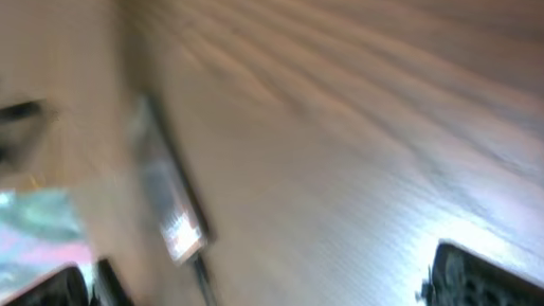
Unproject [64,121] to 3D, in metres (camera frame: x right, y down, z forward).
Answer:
(-0.400, -0.061, 0.631)

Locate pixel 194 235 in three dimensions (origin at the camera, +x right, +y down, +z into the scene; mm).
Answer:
(-69, 74, 301)

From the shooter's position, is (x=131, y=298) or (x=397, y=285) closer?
(x=397, y=285)

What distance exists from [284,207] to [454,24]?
12.7 centimetres

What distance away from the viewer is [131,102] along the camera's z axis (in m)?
0.363

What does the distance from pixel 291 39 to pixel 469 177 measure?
108 millimetres

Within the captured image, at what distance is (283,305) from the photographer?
0.735 feet

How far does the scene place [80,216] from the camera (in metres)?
0.647

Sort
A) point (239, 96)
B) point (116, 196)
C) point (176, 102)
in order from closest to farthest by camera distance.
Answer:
point (239, 96) < point (176, 102) < point (116, 196)

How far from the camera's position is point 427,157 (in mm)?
143

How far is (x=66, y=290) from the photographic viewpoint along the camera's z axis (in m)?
0.079

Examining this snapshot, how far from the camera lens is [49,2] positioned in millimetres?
582

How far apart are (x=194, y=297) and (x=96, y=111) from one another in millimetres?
297

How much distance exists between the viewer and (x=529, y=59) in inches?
4.52

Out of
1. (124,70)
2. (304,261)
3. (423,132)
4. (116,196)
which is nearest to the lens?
(423,132)

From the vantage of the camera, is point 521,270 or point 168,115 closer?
point 521,270

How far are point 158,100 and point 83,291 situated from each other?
24.8 centimetres

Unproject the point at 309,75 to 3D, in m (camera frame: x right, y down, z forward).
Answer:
(0.019, -0.040, 0.180)

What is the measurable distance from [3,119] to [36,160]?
0.554 metres

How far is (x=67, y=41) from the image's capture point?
0.524 m

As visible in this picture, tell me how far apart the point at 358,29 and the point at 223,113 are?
0.115 metres

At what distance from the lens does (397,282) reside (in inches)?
6.32
